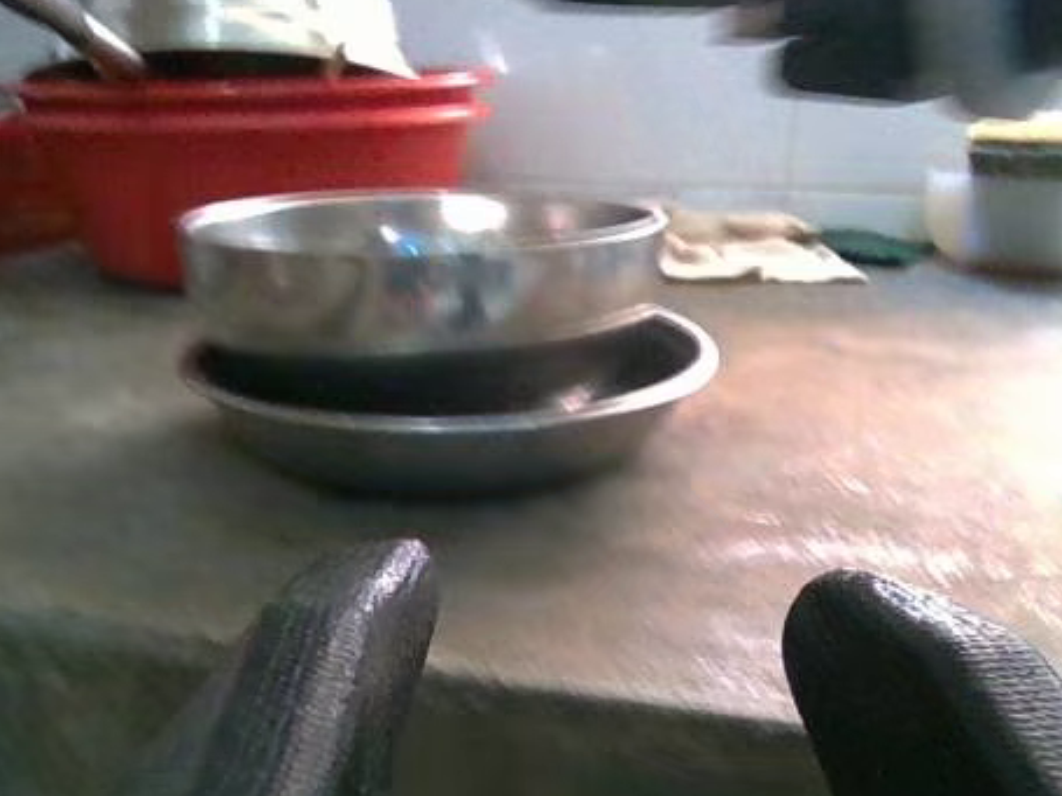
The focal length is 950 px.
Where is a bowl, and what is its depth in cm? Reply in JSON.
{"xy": [372, 278], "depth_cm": 23.0}
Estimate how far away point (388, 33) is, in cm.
52.9
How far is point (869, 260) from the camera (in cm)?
60.0
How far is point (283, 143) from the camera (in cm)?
46.4
